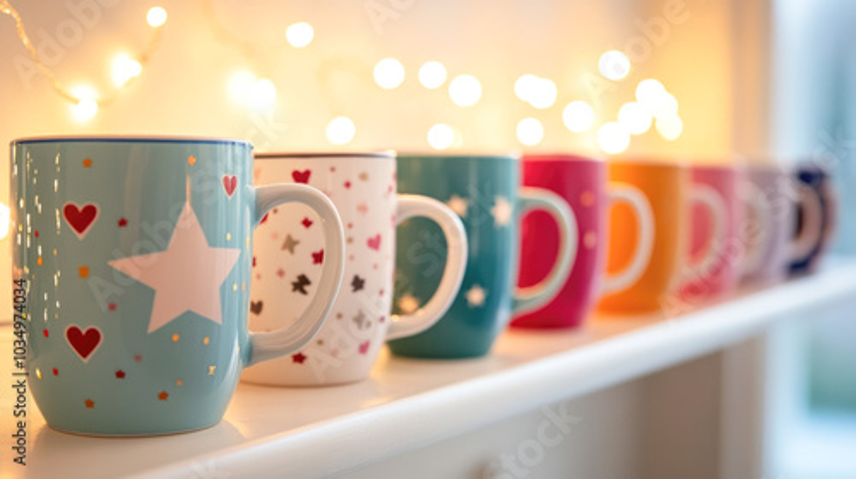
Operator: Let's figure out how wide the pink mug near (x=591, y=236) is. I need it in m. Roughly is fine. Use a full sentence.
Robot: The span of the pink mug near (x=591, y=236) from edge to edge is 0.09 m.
Operator: For a two-finger grasp, how wide is the white mug with confetti pattern near (x=360, y=271)? I need it in m. Roughly is fine. Use a full sentence.
Robot: The breadth of the white mug with confetti pattern near (x=360, y=271) is about 0.09 m.
Operator: Which one's further back, the pink mug near (x=591, y=236) or the ceramic mug near (x=149, y=277)? Use a full sentence.
Robot: For the pink mug near (x=591, y=236) versus the ceramic mug near (x=149, y=277), the deeper object is the pink mug.
